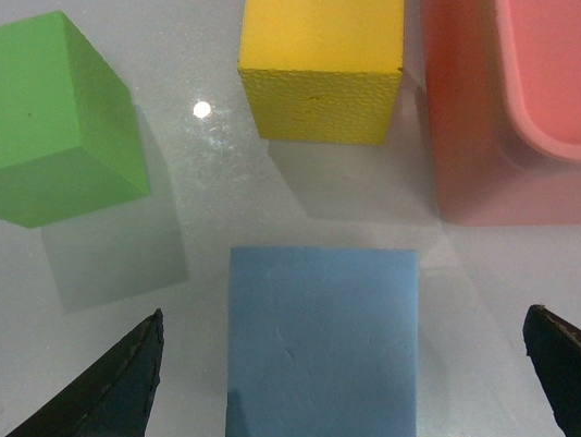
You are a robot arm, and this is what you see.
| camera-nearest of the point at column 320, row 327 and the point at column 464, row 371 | point at column 320, row 327 |
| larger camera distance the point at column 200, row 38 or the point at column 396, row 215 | point at column 200, row 38 |
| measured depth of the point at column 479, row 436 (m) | 0.179 |
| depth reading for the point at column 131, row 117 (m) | 0.215 |
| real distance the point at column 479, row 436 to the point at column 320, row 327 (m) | 0.104 |
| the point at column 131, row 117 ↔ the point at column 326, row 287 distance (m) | 0.141 |
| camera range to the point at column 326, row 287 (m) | 0.133 |
